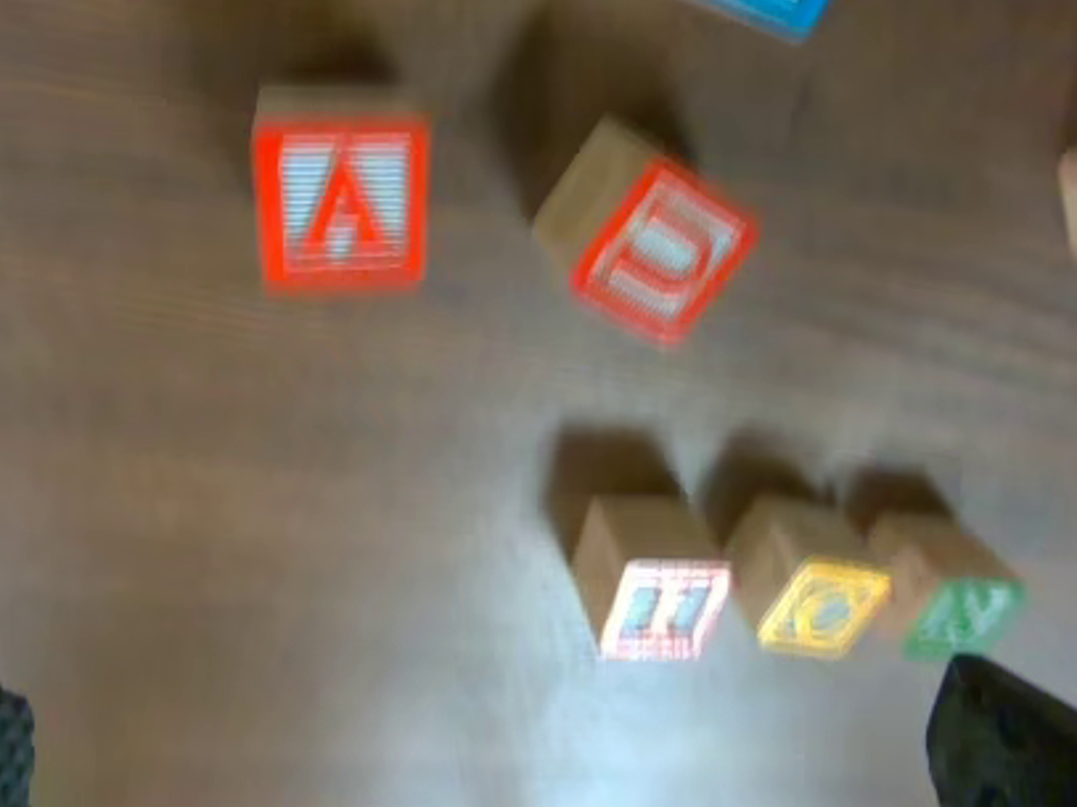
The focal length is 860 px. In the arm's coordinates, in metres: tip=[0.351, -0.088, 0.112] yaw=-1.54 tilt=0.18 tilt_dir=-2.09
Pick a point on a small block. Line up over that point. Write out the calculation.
Small block: at (337, 136)
Spot straight below the gripper: (373, 294)
Offset right in the picture ≈ -0.007 m
Offset up in the picture ≈ 0.043 m
Picture right, in the arm's axes = (cos(yaw), sin(yaw)) = (cos(-1.54), sin(-1.54)) = (0.031, -1.000)
Picture up, in the arm's axes = (-sin(yaw), cos(yaw)) = (1.000, 0.031)
Move = offset right · picture right + offset up · picture up = -0.007 · (0.031, -1.000) + 0.043 · (1.000, 0.031) = (0.043, 0.008) m
New position = tip + move = (0.351, -0.088) + (0.043, 0.008) = (0.394, -0.080) m
Distance to move = √(0.043² + 0.008²) = 0.044 m
Lined up already (within 0.02 m)? 0.044 ≥ 0.02, so no
